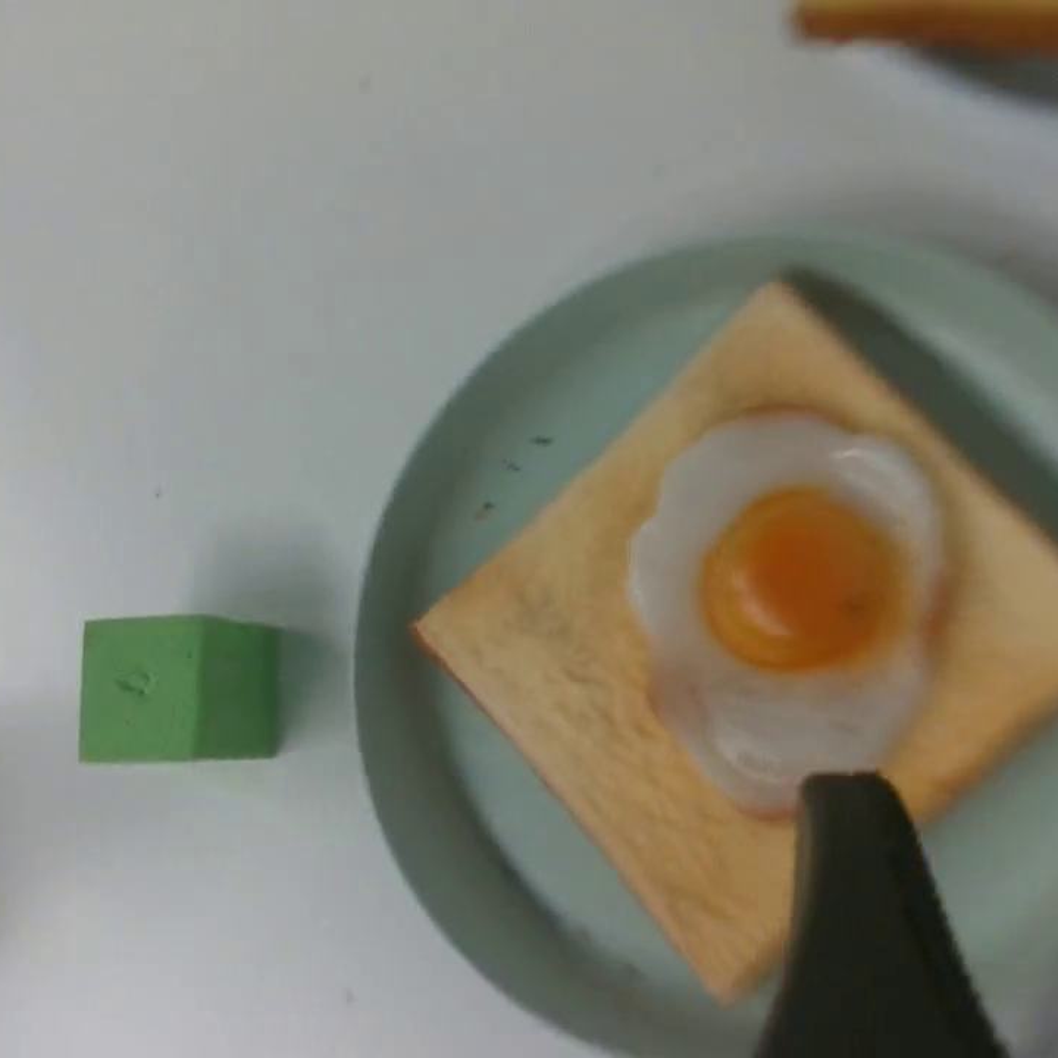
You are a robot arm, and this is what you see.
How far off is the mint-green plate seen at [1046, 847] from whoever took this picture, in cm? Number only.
27.9

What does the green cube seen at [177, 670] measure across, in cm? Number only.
4.8

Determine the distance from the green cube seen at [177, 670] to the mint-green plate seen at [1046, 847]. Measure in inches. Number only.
7.9

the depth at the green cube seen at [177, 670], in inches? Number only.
12.5

